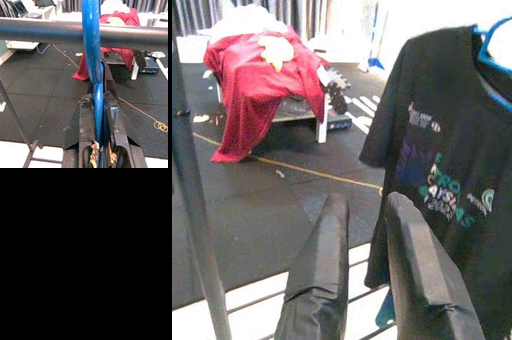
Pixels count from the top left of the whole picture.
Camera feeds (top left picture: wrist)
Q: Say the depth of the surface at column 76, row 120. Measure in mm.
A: Its depth is about 76 millimetres.
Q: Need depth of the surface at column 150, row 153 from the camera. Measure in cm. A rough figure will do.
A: I'd say 90 centimetres.
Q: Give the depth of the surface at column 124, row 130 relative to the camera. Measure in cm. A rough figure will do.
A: It's about 7 centimetres away.
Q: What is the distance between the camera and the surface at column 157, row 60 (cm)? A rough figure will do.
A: 170 centimetres, roughly.
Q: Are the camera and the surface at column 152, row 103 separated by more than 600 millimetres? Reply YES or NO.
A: YES.
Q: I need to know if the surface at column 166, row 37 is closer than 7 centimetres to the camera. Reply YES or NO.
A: NO.
